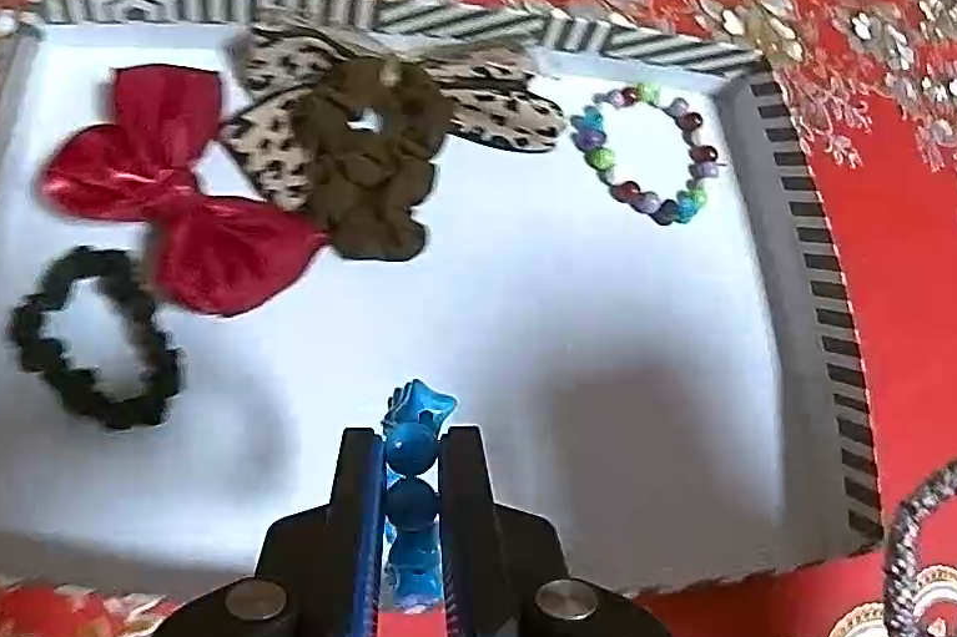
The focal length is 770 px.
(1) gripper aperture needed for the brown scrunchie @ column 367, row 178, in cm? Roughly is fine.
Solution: approx. 5 cm
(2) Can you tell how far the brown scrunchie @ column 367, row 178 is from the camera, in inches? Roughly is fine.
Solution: approx. 11 in
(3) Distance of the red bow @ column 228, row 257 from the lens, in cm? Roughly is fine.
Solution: approx. 26 cm
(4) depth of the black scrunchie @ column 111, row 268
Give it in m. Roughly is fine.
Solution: approx. 0.26 m
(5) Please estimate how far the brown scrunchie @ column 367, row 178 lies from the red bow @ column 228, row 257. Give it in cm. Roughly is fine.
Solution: approx. 6 cm
